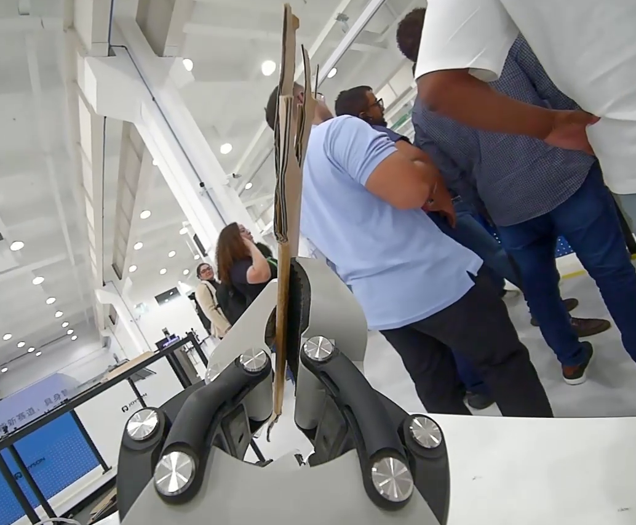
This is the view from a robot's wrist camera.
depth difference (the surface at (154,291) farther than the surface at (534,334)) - 3.88 m
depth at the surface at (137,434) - 0.06 m
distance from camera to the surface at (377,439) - 0.06 m
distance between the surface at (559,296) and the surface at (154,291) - 6.25 m
